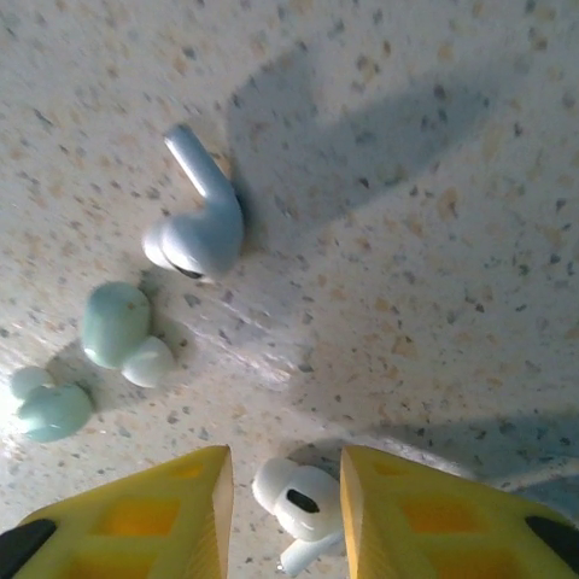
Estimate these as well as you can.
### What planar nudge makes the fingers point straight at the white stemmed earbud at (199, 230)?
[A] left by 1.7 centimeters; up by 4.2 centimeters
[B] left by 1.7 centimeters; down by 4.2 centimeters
[A] left by 1.7 centimeters; up by 4.2 centimeters

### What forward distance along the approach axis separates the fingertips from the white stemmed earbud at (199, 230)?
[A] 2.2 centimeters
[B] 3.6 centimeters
[A] 2.2 centimeters

